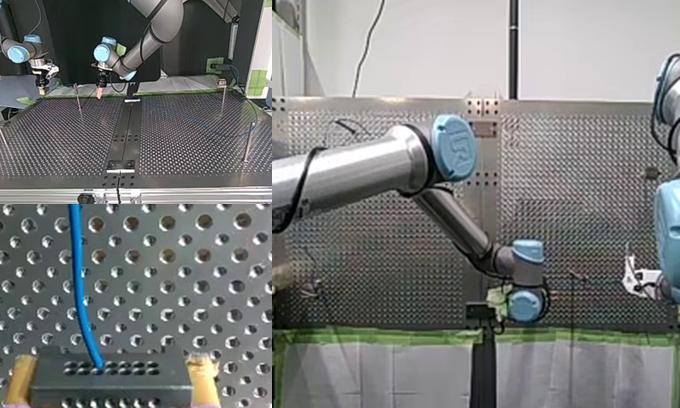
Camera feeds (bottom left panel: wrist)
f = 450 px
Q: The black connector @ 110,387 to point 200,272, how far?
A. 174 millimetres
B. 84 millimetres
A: A
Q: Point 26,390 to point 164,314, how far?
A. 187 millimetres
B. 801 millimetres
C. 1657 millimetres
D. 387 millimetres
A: A
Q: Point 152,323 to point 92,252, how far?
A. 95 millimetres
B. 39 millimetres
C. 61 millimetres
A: C
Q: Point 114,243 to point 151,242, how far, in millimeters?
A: 21 millimetres
